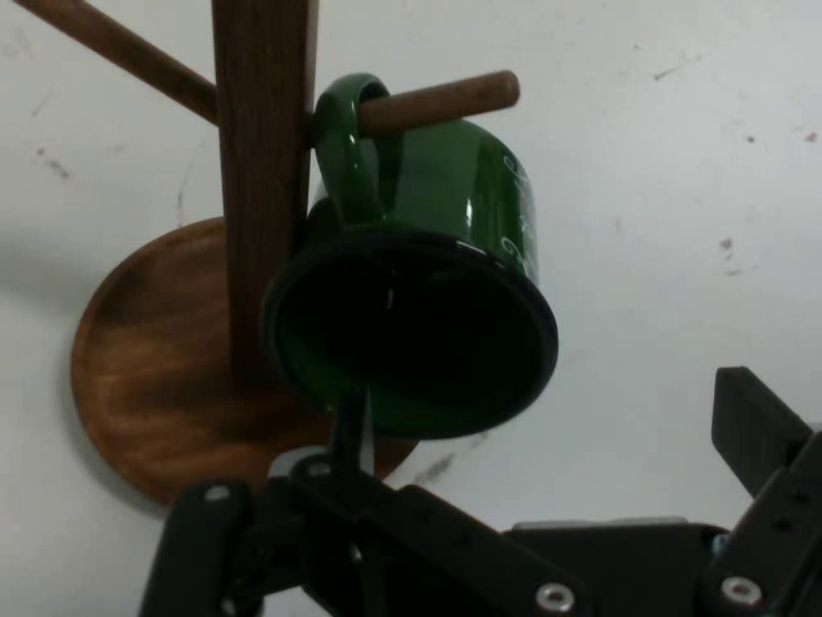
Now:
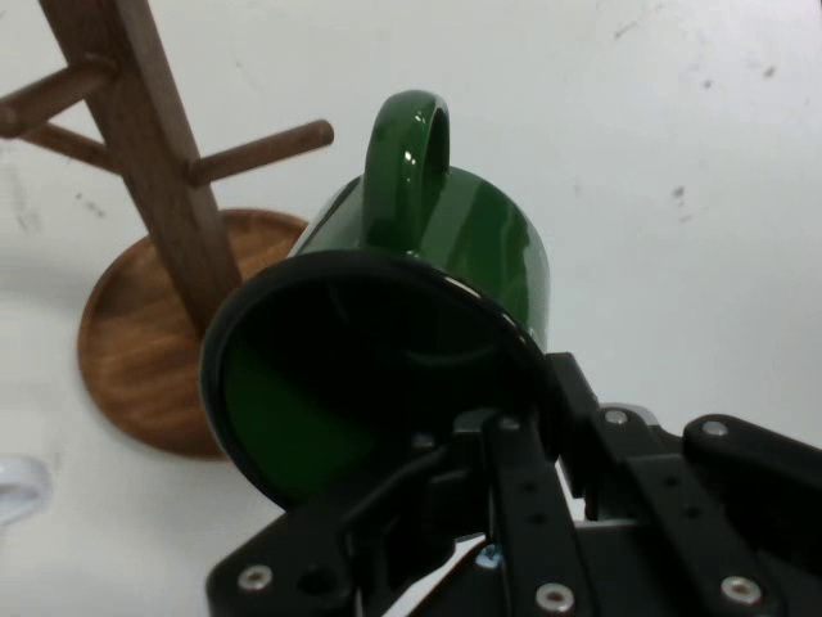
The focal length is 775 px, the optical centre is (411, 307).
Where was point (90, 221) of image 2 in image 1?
[51, 182]
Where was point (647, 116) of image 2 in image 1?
[690, 161]
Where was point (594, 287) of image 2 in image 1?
[638, 333]
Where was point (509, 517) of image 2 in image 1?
on the gripper
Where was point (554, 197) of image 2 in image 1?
[593, 230]
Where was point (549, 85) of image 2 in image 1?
[587, 115]
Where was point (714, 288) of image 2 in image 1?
[768, 351]
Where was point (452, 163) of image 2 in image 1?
hidden
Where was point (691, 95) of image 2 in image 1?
[734, 148]
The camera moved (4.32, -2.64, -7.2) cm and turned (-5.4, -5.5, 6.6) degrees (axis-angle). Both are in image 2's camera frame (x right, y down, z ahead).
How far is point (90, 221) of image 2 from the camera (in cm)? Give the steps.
In image 1: (51, 182)
Lens distortion: small
Corrected for the turn = (51, 182) rotated by (5.4, 5.5, -6.6) degrees = (117, 150)
Shift in y = 150 - 221 = -71 px
Pixels from centre = 150 - 307 = -157 px
Depth = (focal length · move down - pixels from centre · move ahead) / shift = (775 · (-2.64) - (-157) · (-7.2)) / (-71) = (-2046 - 1130.4) / (-71) = -3176.4 / (-71) = 44.7 cm
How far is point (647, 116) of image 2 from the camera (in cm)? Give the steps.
In image 1: (690, 161)
Lens distortion: small
Corrected for the turn = (690, 161) rotated by (5.4, 5.5, -6.6) degrees = (761, 38)
Shift in x = 761 - 647 = 114 px
Pixels from centre = 761 - 411 = 350 px
Depth = (focal length · move right - pixels from centre · move ahead) / shift = (775 · 4.32 - 350 · (-7.2)) / 114 = (3348 - (-2520)) / 114 = 5868 / 114 = 51.5 cm
